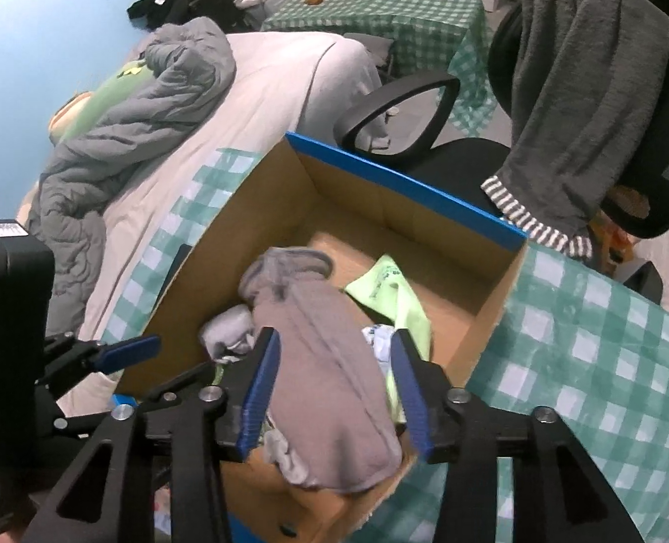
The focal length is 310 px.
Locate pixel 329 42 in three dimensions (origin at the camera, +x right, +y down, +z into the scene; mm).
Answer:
(-16, -820, 873)

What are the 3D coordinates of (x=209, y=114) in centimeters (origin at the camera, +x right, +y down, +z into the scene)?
(-42.7, -52.9, 87.6)

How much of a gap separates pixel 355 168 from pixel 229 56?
3.598ft

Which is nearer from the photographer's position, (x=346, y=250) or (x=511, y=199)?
(x=346, y=250)

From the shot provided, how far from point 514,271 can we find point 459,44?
1297 mm

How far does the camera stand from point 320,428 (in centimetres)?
19.4

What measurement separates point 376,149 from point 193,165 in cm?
73.0

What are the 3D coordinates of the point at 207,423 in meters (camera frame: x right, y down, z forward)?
(-0.035, 0.043, 0.073)

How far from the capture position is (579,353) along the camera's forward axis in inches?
8.75

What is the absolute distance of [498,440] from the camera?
2.60 inches

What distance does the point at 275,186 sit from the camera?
28.0cm

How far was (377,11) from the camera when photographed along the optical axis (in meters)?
1.03

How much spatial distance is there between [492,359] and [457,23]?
52.60 inches

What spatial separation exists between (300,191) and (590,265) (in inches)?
20.04

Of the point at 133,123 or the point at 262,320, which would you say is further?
the point at 133,123

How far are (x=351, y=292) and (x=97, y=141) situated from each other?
1.02 metres

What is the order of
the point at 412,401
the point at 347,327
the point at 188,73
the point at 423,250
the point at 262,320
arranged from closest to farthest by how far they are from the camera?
the point at 412,401 → the point at 347,327 → the point at 262,320 → the point at 423,250 → the point at 188,73

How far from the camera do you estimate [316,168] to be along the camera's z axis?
28.0 centimetres

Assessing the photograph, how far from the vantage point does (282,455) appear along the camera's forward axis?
231 mm

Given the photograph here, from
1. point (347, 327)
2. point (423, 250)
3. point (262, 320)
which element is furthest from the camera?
point (423, 250)

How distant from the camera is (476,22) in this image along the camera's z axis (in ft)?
2.95

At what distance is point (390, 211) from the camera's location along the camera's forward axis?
10.67 inches

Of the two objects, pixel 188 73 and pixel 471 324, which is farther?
pixel 188 73
